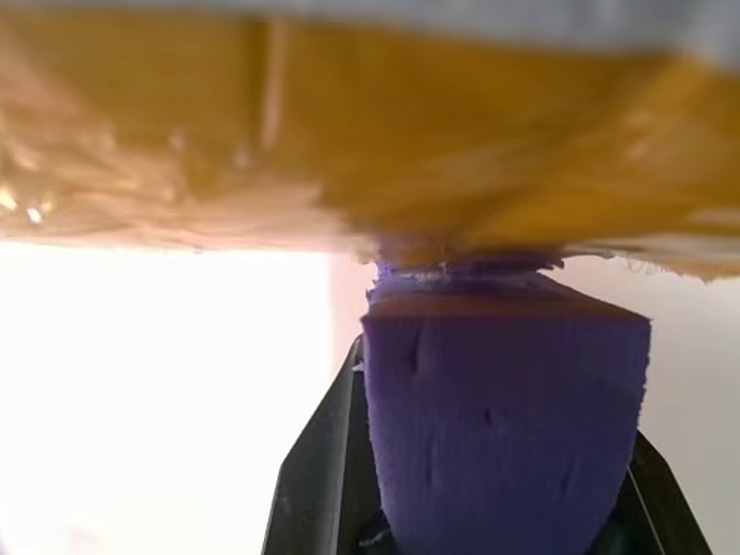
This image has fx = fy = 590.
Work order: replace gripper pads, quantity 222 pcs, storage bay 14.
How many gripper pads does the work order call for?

The work order calls for 222 pcs.

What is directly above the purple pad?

A shiny amber-yellow surface

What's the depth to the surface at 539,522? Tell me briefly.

59 mm, roughly.

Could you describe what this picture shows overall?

This is a close-up view in which a purple, foam-like gripper pad with black parts behind it reaches up to a shiny, amber-yellow surface. A blurry grey strip runs along the top edge. The background is pale, with a very bright, washed-out area on the left.

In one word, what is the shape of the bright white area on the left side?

Rectangular

